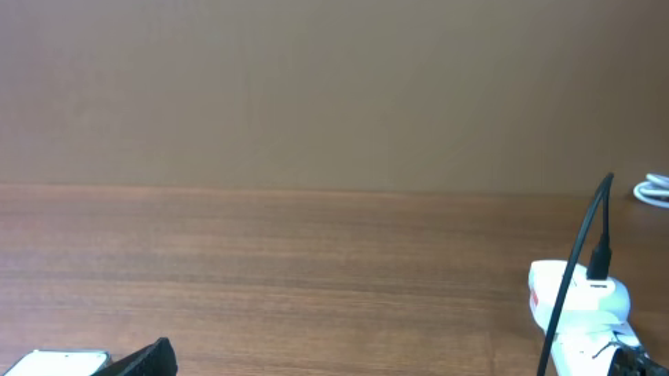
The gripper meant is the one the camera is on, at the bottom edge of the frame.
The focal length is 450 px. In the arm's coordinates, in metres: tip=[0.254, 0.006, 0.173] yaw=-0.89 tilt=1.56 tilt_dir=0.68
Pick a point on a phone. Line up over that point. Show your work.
Phone: pixel (46, 371)
Going straight down, the gripper lands: below the image
Gap right in the image ≈ -0.254 m
Gap up in the image ≈ 0.170 m
Image right, in the arm's axes = (cos(yaw), sin(yaw)) = (cos(-0.89), sin(-0.89)) = (0.629, -0.777)
Image up, in the arm's axes = (-sin(yaw), cos(yaw)) = (0.777, 0.629)
Move = gap right × image right + gap up × image up = -0.254 × (0.629, -0.777) + 0.170 × (0.777, 0.629) = (-0.028, 0.304) m
New position = tip + move = (0.254, 0.006) + (-0.028, 0.304) = (0.226, 0.310) m
Distance to move = √((-0.028)² + 0.304²) = 0.305 m
Already lined up (within 0.02 m)? 0.305 ≥ 0.02, so no
